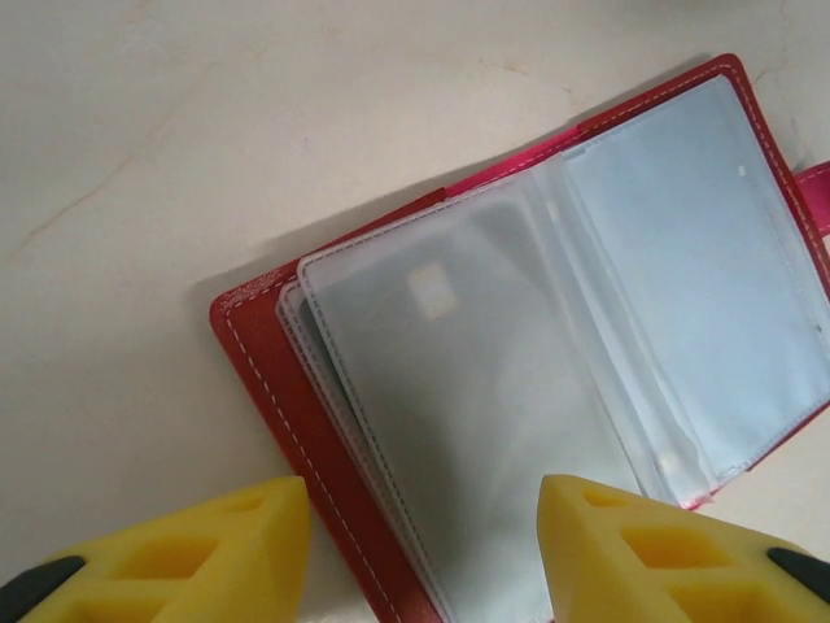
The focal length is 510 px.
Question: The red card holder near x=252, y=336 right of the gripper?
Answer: No

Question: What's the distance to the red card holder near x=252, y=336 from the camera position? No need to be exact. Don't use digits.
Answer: Eleven centimetres

